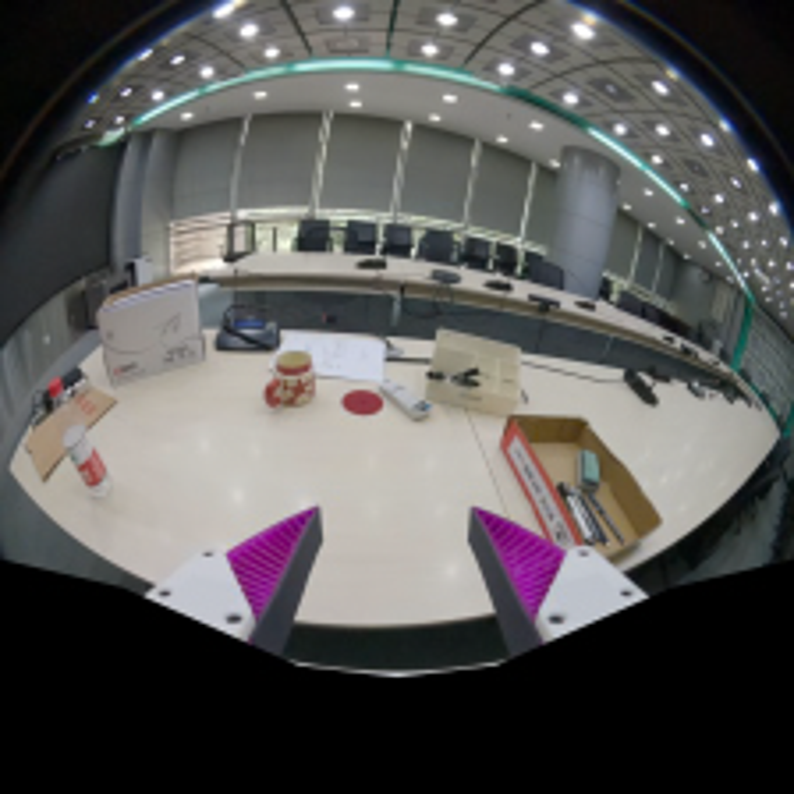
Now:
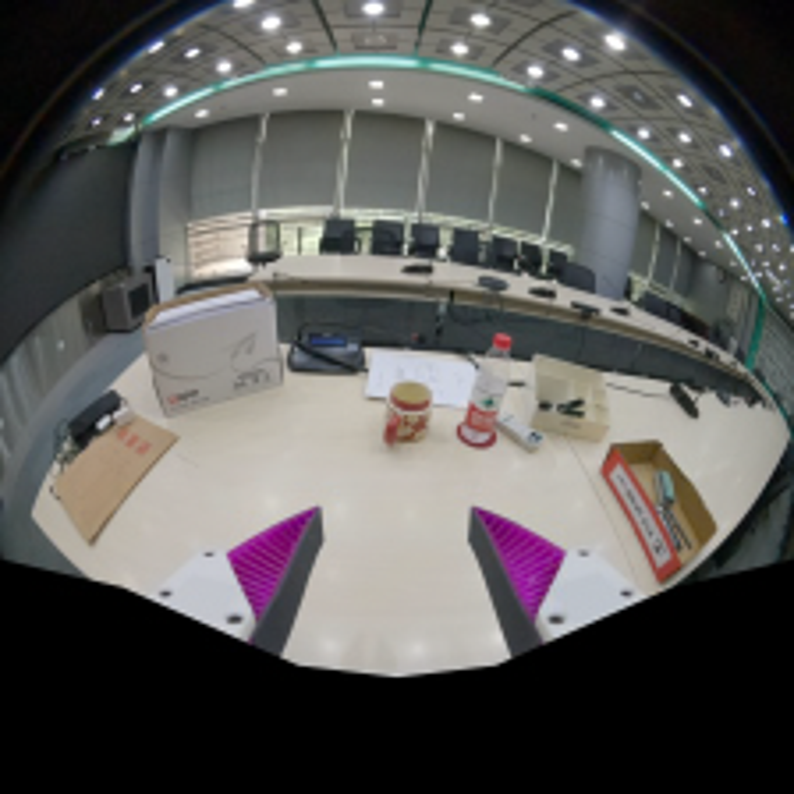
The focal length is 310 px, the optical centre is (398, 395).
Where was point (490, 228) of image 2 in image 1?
[465, 229]
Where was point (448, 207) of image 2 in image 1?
[422, 208]
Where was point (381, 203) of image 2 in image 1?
[356, 204]
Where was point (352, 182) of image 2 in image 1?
[328, 183]
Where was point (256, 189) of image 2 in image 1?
[236, 190]
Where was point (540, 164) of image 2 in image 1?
[518, 166]
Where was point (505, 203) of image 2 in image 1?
[480, 204]
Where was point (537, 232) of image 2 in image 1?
[512, 232]
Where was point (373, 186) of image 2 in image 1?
[349, 187]
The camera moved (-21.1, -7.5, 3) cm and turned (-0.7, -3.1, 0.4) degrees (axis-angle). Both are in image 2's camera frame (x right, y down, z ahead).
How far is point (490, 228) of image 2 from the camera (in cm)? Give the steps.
Match in image 1: (465, 229)
Lens distortion: too large to triangulate
Estimated depth ≈ 497.4 cm
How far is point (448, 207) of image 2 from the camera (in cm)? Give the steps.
Match in image 1: (422, 208)
Lens distortion: too large to triangulate
Estimated depth ≈ 464.5 cm
